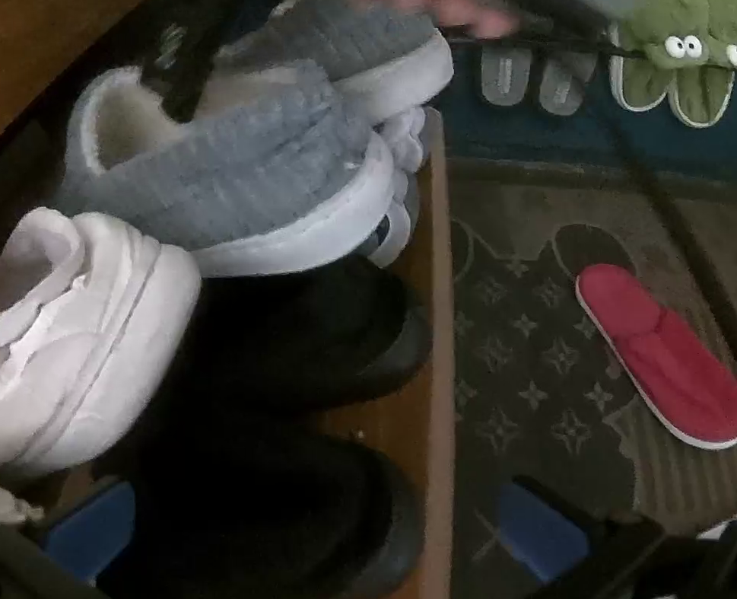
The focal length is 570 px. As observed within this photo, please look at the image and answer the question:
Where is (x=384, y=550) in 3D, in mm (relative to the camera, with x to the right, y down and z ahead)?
(8, 102, 216)

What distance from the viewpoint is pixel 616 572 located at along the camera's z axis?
0.076 m

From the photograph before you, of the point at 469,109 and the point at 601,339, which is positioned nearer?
the point at 601,339

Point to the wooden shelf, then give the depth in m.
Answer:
[427, 359], 0.309 m

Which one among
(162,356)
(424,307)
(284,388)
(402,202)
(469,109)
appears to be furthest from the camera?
(469,109)

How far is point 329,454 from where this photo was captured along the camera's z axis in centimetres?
22.3

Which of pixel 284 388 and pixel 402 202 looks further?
pixel 402 202

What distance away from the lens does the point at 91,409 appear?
16.5 cm

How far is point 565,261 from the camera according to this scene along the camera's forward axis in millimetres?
685

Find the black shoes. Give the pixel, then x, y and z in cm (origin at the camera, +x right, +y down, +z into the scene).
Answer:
(298, 329), at (-3.4, 1.4, 27.2)

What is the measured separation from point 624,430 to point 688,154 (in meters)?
0.523

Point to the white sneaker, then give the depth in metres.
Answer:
(55, 336), 0.163 metres

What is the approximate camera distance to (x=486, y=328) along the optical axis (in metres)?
0.616

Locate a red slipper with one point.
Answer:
[663,352]

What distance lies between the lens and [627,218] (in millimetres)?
740

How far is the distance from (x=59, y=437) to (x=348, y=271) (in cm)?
16.2

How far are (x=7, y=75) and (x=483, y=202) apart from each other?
660mm

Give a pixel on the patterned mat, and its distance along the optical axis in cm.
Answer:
[572, 321], 61.8 cm

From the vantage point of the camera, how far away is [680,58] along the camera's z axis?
58.4 cm

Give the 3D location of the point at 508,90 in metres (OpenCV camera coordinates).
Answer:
(0.201, -0.298, 0.750)

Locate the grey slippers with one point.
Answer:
[245, 161]

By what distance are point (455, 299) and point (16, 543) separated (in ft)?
1.957

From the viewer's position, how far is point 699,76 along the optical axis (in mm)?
665
